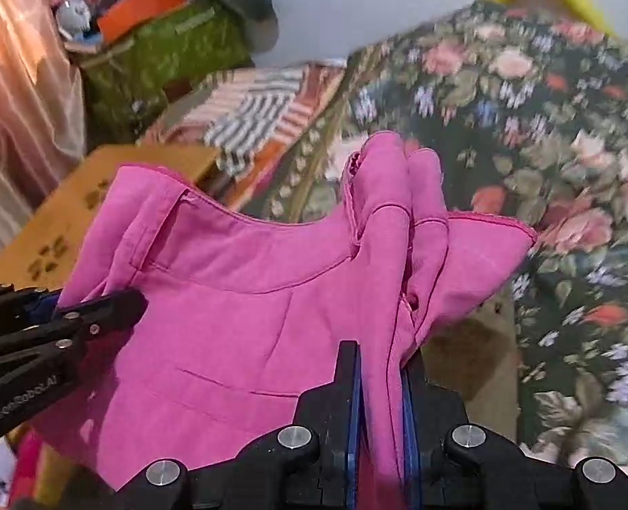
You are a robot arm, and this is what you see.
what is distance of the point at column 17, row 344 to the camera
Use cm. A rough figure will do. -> 14 cm
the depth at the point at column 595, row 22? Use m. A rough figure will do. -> 0.80 m
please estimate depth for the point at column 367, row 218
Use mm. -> 134 mm
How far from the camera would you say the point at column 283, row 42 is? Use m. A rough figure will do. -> 1.34 m
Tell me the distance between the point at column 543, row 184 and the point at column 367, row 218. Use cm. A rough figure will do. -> 21 cm
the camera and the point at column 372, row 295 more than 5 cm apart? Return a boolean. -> True
